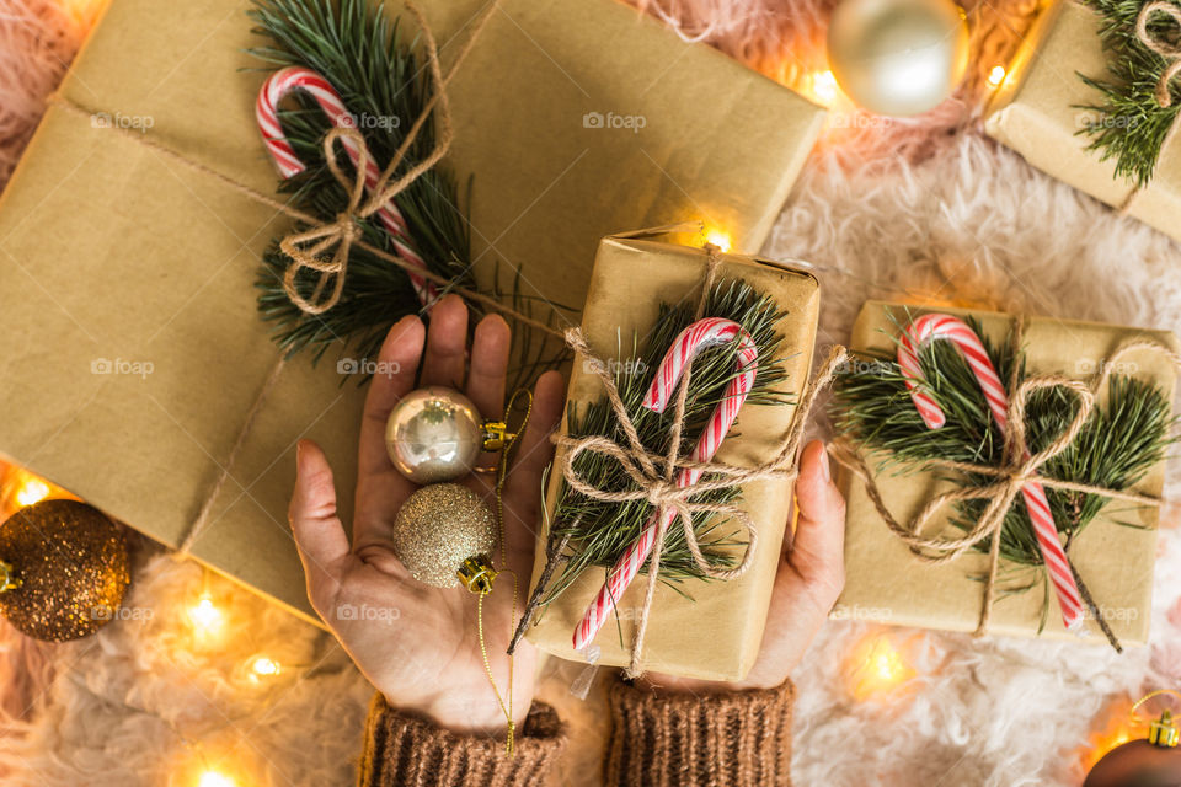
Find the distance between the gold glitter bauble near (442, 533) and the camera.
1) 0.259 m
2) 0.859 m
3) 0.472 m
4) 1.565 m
3) 0.472 m
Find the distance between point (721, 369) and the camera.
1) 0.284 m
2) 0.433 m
2) 0.433 m
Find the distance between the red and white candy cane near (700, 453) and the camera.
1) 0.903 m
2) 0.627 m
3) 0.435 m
3) 0.435 m
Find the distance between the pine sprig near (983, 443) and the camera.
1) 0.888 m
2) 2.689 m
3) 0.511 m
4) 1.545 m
3) 0.511 m
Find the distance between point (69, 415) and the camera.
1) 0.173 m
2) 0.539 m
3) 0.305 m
2) 0.539 m
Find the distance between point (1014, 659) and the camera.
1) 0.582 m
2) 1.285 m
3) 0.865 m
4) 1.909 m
1) 0.582 m
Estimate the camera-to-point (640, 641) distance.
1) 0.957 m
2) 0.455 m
2) 0.455 m
